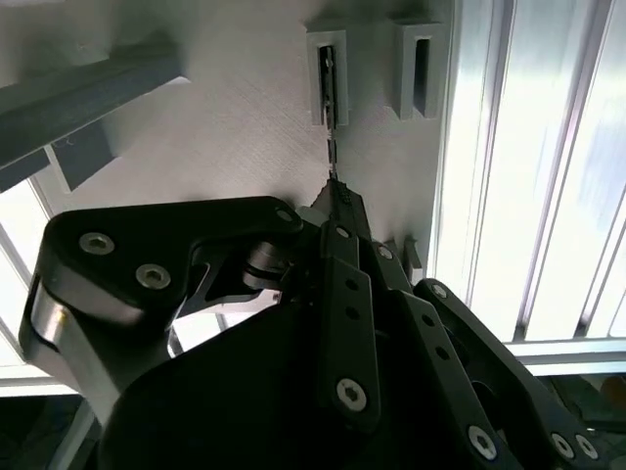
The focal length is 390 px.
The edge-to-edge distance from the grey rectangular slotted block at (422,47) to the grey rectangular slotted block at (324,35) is 19 millimeters.
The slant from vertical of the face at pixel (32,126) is 2°.
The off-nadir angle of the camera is 32°.
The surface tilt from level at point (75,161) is 88°.
